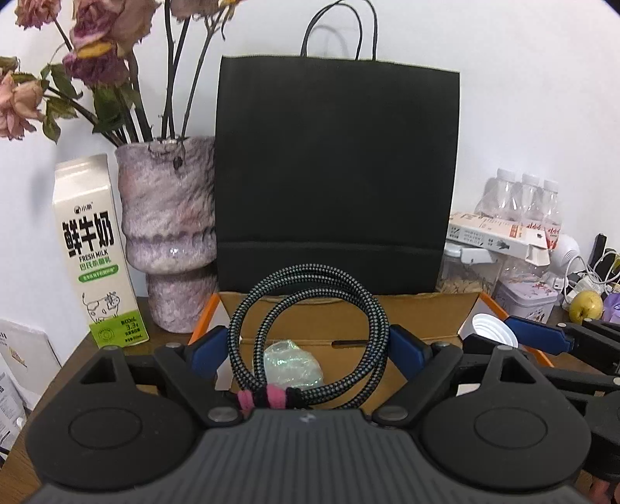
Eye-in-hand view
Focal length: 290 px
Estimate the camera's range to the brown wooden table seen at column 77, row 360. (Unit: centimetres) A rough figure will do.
26 centimetres.
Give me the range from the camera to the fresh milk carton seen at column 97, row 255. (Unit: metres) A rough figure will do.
0.25 metres.
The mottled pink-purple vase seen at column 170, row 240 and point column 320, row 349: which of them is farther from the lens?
Point column 320, row 349.
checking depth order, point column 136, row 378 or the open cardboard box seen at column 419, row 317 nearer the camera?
Point column 136, row 378.
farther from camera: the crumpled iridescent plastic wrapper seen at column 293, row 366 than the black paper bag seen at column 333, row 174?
No.
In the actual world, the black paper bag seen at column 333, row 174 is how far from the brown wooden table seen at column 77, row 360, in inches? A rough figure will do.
15 inches.
